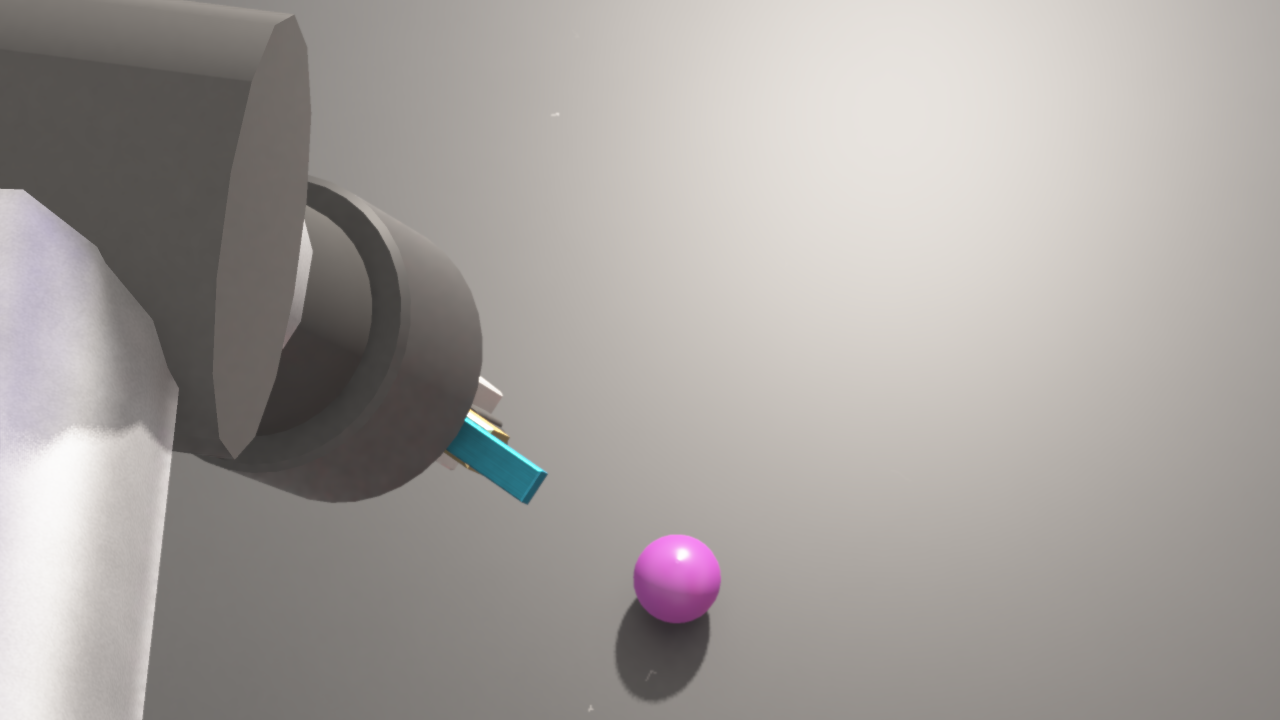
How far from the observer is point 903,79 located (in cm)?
117.9

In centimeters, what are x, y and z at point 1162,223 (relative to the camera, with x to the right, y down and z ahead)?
(18.1, -4.7, 115.3)

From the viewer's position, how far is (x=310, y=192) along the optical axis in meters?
0.87

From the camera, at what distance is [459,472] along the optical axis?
110.9 centimetres

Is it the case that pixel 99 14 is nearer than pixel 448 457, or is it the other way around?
pixel 99 14

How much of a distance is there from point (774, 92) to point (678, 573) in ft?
0.66

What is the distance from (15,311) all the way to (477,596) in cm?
42.9

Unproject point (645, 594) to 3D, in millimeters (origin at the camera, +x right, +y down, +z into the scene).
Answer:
(2, 75, 1067)

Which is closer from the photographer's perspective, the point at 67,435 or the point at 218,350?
the point at 67,435

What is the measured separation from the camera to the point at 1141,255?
1147 mm

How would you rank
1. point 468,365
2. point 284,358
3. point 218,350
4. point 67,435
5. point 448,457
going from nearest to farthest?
point 67,435 → point 218,350 → point 284,358 → point 468,365 → point 448,457

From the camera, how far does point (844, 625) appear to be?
1084 mm

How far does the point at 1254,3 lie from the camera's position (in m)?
1.19

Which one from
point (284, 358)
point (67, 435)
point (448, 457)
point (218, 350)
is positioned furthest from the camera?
point (448, 457)

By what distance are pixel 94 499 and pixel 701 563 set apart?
429 millimetres

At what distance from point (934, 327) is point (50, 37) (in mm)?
483

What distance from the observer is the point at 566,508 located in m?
1.10

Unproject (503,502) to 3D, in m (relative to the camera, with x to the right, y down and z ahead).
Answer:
(-0.045, 0.047, 1.104)

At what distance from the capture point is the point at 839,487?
1107 millimetres

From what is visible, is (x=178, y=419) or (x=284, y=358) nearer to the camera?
(x=178, y=419)

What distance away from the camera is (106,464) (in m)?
0.67

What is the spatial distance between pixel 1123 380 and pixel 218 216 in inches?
19.71

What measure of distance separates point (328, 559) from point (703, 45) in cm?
23.5
